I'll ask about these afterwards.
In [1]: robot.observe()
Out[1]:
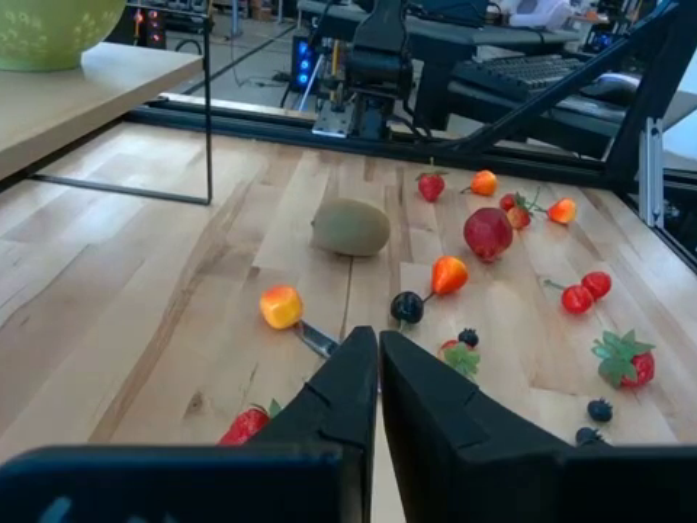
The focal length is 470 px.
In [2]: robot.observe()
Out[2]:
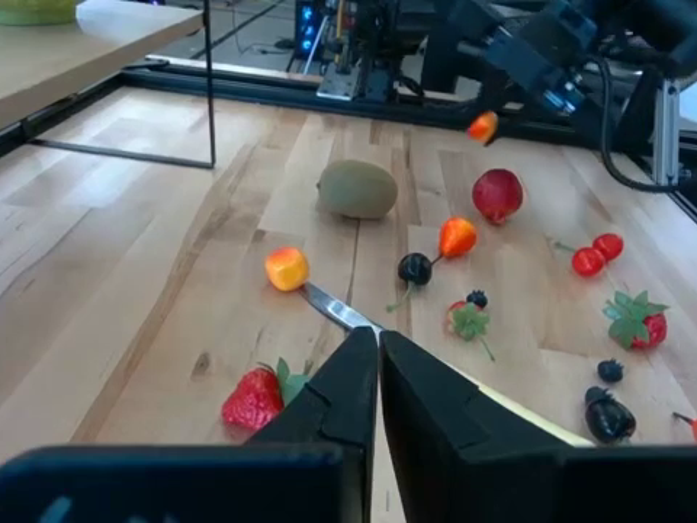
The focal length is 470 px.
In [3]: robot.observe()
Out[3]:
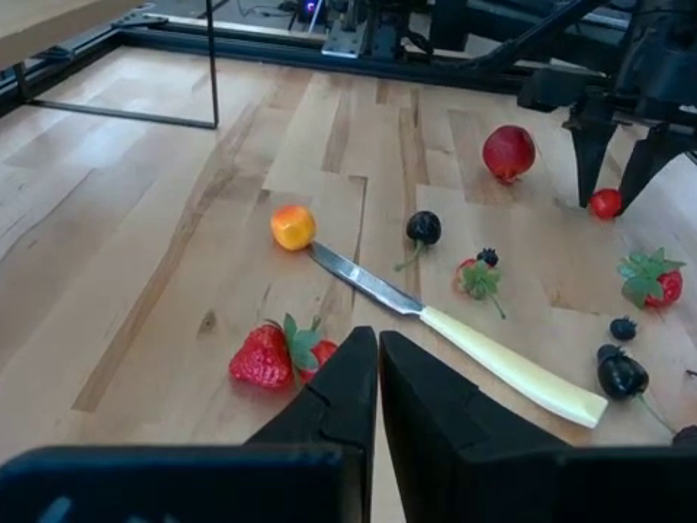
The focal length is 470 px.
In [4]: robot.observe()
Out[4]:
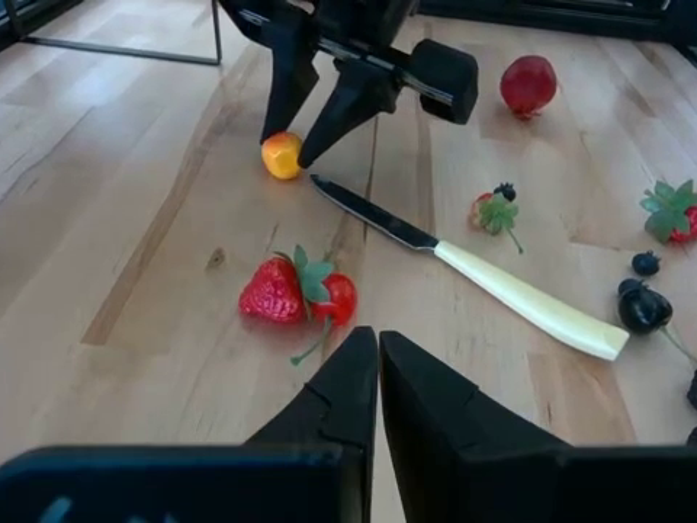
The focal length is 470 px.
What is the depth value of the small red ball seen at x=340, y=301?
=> The estimated depth of the small red ball seen at x=340, y=301 from the camera is 23.2 cm.
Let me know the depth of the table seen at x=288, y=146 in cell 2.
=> Looking through the camera, the table seen at x=288, y=146 in cell 2 is about 56.0 cm away.
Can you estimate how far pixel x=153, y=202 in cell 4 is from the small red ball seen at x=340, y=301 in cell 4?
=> As the crow flies, the small red ball seen at x=340, y=301 in cell 4 to pixel x=153, y=202 in cell 4 is 14.9 cm.
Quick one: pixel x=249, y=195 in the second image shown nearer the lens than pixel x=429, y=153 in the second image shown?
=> Yep
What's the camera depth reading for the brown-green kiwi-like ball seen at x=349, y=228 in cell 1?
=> The brown-green kiwi-like ball seen at x=349, y=228 in cell 1 is at a depth of 42.3 cm.
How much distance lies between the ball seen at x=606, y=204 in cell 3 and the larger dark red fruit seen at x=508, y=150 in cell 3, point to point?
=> The distance separating the ball seen at x=606, y=204 in cell 3 and the larger dark red fruit seen at x=508, y=150 in cell 3 is roughly 9.5 cm.
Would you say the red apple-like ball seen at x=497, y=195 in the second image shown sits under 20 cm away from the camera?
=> Nope
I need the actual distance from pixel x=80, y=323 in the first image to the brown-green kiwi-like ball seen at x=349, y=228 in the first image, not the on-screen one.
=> In the real scene, pixel x=80, y=323 in the first image and the brown-green kiwi-like ball seen at x=349, y=228 in the first image are separated by 22.5 cm, point to point.
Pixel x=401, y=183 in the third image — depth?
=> The depth at pixel x=401, y=183 in the third image is 42.5 cm.
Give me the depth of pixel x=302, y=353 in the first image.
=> The camera is separated from pixel x=302, y=353 in the first image by 32.6 cm.
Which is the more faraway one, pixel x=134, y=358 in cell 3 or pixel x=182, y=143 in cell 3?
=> For pixel x=134, y=358 in cell 3 versus pixel x=182, y=143 in cell 3, the deeper object is pixel x=182, y=143 in cell 3.
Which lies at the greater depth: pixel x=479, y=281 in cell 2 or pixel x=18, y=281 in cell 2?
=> Looking at pixel x=479, y=281 in cell 2 and pixel x=18, y=281 in cell 2, the one further back is pixel x=479, y=281 in cell 2.
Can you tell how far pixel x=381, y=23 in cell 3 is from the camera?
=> Along the camera's viewing axis, pixel x=381, y=23 in cell 3 is 62.1 cm out.
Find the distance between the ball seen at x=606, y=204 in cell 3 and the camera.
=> The depth of the ball seen at x=606, y=204 in cell 3 is 40.9 cm.
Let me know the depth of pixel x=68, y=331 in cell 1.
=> Pixel x=68, y=331 in cell 1 has a depth from the camera of 31.2 cm.
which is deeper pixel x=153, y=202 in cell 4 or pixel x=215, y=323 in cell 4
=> From the camera's viewpoint, the farther of pixel x=153, y=202 in cell 4 and pixel x=215, y=323 in cell 4 is pixel x=153, y=202 in cell 4.
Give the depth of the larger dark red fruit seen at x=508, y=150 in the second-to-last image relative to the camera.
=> The depth at the larger dark red fruit seen at x=508, y=150 in the second-to-last image is 43.2 cm.
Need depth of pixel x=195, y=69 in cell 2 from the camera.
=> Pixel x=195, y=69 in cell 2 has a depth from the camera of 71.0 cm.
